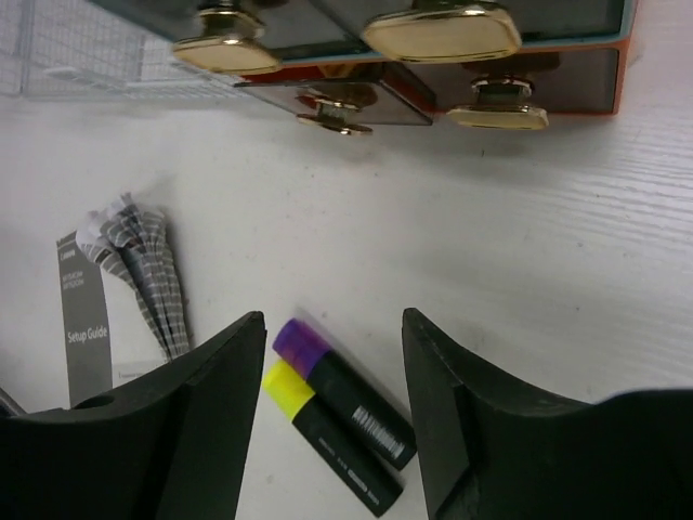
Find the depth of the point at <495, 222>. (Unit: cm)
21.4 cm.

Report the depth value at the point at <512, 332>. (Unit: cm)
21.0 cm.

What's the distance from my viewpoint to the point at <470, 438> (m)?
0.065 m.

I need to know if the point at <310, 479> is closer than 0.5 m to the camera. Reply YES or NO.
YES.

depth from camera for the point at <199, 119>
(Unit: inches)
12.7 in.

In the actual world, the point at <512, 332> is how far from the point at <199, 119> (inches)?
10.5 in.

